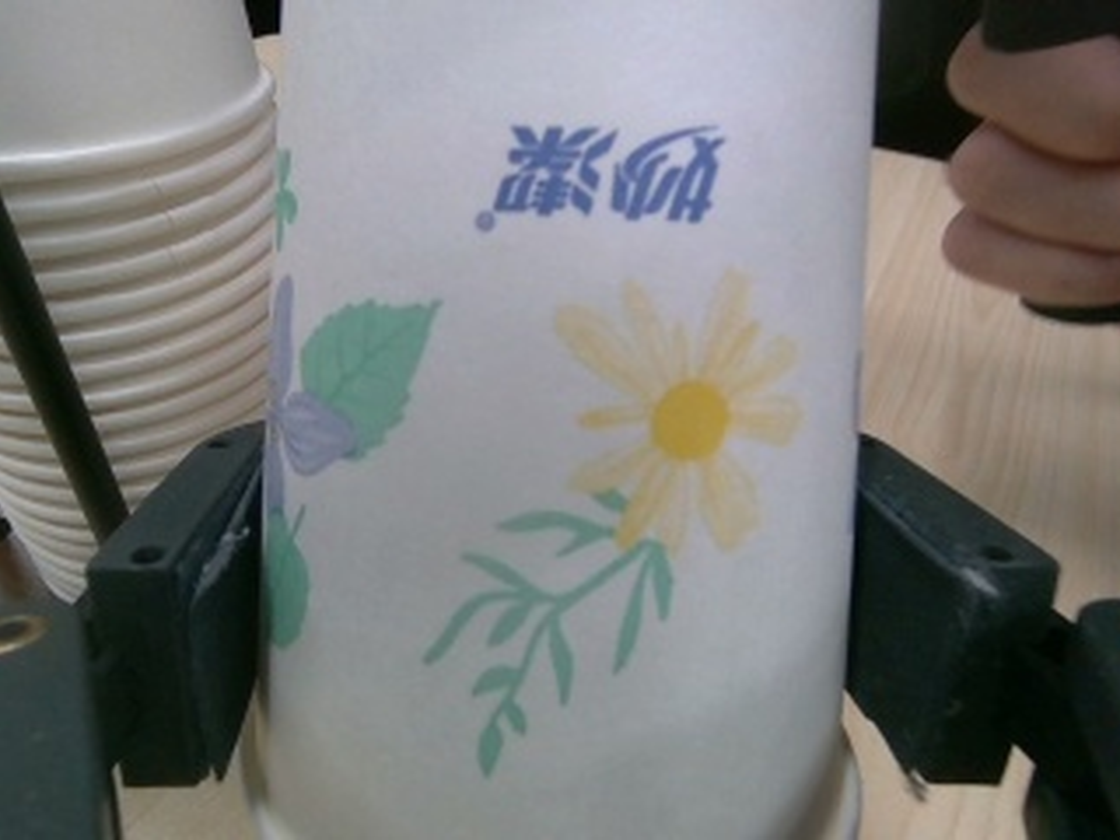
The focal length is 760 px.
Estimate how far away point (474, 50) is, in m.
0.048
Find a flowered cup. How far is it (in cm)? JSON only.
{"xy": [575, 435], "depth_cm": 4.9}
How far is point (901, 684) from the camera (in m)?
0.064
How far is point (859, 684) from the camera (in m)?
0.069
